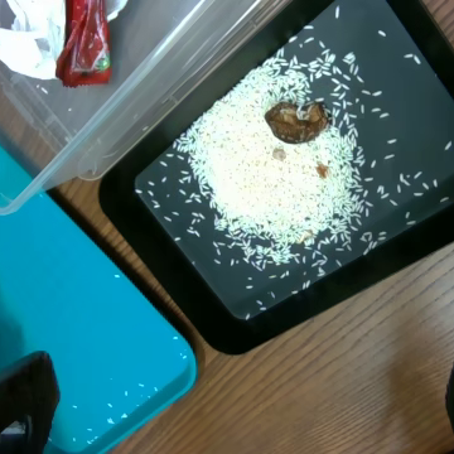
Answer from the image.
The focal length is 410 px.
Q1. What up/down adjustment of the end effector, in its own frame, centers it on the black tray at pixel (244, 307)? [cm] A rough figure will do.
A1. 15 cm down.

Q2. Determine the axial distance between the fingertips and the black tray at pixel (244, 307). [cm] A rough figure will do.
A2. 24 cm.

